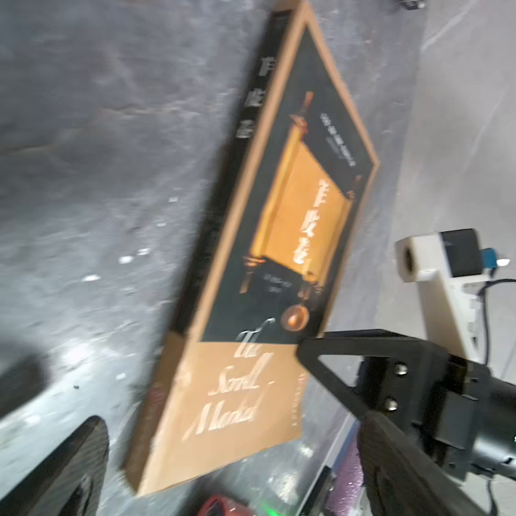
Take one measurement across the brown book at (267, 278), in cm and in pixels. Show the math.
Actual span ≈ 20.8 cm
Edges: (204, 473), (335, 71)
Apparent span = √((335 − 204)² + (473 − 71)²) = 423 px
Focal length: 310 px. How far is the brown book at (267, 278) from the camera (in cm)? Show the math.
Distance from the camera = focal length × actual span / apparent span = 310 × 20.8 / 423 = 15.2 cm
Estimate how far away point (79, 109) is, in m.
0.085
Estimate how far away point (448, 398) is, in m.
0.175
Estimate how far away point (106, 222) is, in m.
0.099
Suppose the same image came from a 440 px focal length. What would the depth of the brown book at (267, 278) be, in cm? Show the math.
Distance from the camera = focal length × actual span / apparent span = 440 × 20.8 / 423 = 21.6 cm
